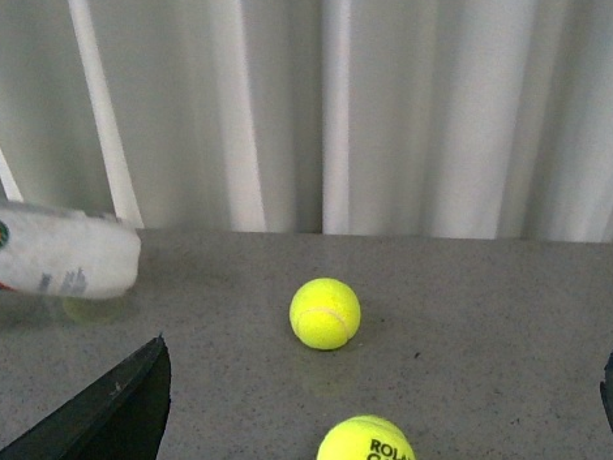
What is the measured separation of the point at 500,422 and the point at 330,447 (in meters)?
0.166

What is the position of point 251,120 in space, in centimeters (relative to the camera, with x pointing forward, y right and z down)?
(61.6, -6.4, -12.8)

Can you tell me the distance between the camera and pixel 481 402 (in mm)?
437

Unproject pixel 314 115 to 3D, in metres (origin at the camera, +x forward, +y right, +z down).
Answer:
(0.645, 0.011, -0.142)

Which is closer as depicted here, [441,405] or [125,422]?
[125,422]

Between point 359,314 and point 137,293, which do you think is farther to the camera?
point 137,293

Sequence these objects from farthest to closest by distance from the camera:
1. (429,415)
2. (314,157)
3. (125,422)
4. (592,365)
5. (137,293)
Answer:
(314,157), (137,293), (592,365), (429,415), (125,422)

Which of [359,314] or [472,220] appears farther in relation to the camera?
[472,220]

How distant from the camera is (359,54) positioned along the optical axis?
1.868ft

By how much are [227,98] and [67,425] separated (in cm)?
57.3

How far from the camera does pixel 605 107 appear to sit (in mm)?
591

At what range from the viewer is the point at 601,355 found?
1.592 feet

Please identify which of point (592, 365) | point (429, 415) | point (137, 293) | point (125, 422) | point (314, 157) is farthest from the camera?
point (314, 157)

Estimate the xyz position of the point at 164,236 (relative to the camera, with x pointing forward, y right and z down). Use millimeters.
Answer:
(708, -189, 9)

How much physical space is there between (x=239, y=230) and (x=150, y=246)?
0.118 meters

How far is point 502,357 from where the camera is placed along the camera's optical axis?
0.486m

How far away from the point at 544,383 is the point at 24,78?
25.89 inches

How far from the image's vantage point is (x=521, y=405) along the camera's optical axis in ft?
1.417

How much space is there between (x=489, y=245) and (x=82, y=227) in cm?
48.5

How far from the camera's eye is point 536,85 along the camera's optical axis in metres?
0.595

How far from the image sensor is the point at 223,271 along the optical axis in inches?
24.68

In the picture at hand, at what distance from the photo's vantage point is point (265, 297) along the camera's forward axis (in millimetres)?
578

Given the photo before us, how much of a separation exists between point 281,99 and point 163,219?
23.9 centimetres
